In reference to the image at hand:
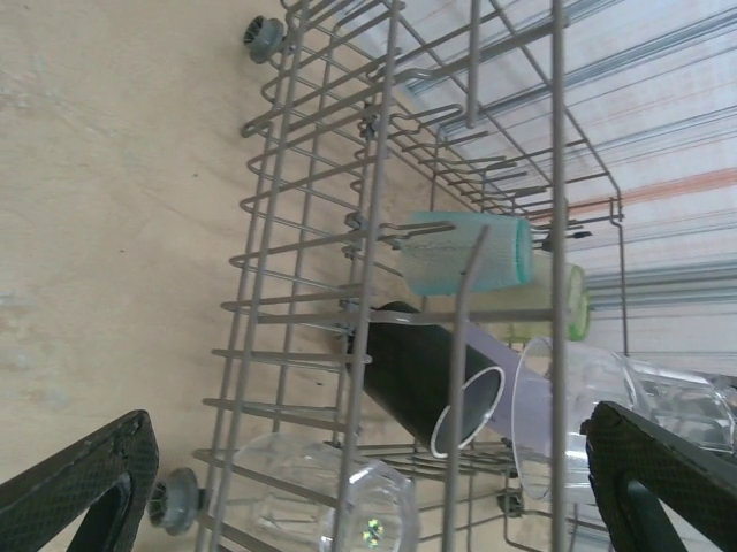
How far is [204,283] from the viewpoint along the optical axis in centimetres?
31.1

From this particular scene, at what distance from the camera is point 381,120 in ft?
0.71

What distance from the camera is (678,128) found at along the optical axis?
0.56 meters

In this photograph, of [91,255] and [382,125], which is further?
[91,255]

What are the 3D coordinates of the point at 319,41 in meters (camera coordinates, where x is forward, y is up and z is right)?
(0.424, 0.220, -0.042)

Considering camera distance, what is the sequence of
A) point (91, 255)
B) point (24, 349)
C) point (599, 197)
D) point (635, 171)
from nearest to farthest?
point (24, 349) → point (91, 255) → point (635, 171) → point (599, 197)

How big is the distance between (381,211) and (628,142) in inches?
14.60

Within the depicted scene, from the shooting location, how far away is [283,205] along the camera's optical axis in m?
0.37

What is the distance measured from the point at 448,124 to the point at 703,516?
1.942 feet

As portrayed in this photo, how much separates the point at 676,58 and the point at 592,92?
0.09 metres

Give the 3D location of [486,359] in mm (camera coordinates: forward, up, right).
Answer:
(320, -62, 87)

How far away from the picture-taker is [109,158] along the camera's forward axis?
0.27 metres

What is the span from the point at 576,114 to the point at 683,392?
17.95 inches

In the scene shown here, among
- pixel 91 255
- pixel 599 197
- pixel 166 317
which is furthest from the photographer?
pixel 599 197

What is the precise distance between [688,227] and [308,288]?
685 millimetres

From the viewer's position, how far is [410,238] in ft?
1.26

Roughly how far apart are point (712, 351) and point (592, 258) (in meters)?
0.26

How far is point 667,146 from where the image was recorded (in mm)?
585

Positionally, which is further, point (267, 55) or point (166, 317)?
point (267, 55)

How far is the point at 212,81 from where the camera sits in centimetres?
33.4

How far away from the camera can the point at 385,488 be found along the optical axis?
0.22m

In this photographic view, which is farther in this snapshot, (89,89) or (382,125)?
(89,89)

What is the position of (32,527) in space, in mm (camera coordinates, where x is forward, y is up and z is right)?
(62, -36, -46)
